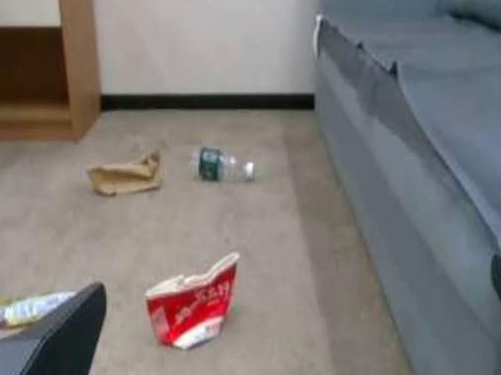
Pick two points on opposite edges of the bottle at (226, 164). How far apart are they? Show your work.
Actual size ≈ 16.4 cm
Opposite edges: (192, 164), (253, 164)
Size in the image = 253 − 192 = 61 px
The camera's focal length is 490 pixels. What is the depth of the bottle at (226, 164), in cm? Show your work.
Distance from the camera = focal length × actual size ÷ size in the image = 490 × 16.4 ÷ 61 = 131.7 cm
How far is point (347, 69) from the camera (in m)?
1.05
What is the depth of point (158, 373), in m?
0.73
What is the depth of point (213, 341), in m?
0.79
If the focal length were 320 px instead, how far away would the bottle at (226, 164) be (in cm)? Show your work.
Distance from the camera = focal length × actual size ÷ size in the image = 320 × 16.4 ÷ 61 = 86.0 cm
